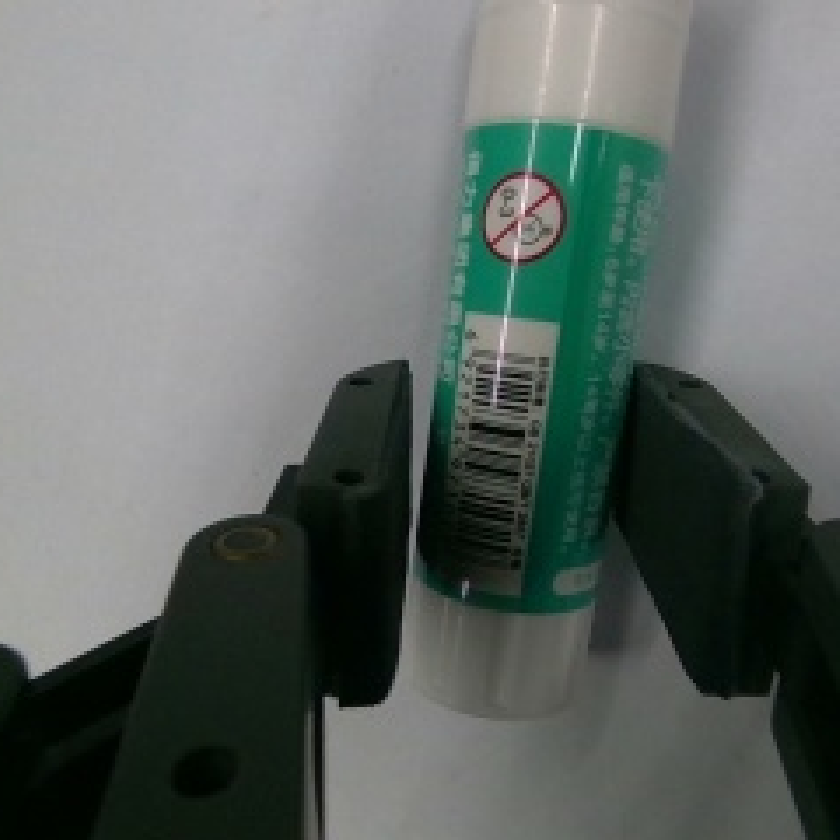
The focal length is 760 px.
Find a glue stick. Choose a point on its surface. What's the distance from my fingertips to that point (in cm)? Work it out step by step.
Where the fingertips would meet: pixel (530, 470), depth ≈ 11.4 cm
Glue stick: pixel (575, 61), depth ≈ 8.4 cm
Forward = object depth - fingertip depth = 8.4 - 11.4 = -3.0 cm
Right of the fingertips ≈ 0.3 cm
Down from the fingertips ≈ -4.8 cm
Distance = sqrt(forward^2 + right^2 + down^2) = sqrt((-3.0)^2 + 0.3^2 + (-4.8)^2) = 5.7 cm
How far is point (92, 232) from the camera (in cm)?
13.7
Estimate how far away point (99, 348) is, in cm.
13.9
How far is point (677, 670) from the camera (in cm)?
11.1
